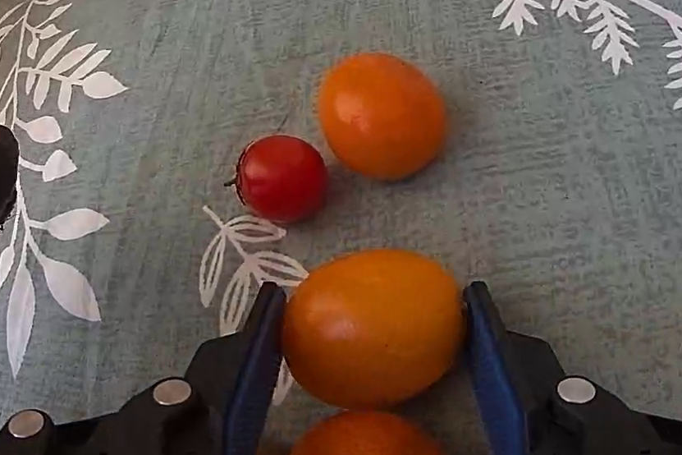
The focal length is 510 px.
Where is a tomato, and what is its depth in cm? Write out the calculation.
Location: (281, 178)
Edge pixels: (236, 169), (326, 187)
Size in the image = √((326 − 236)² + (187 − 169)²) = 92 px
Physical size ≈ 2.8 cm
Distance = focal length × physical size ÷ size in the image = 510 × 2.8 ÷ 92 = 15.5 cm
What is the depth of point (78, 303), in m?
0.168
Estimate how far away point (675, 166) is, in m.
0.132
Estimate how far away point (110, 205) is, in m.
0.191
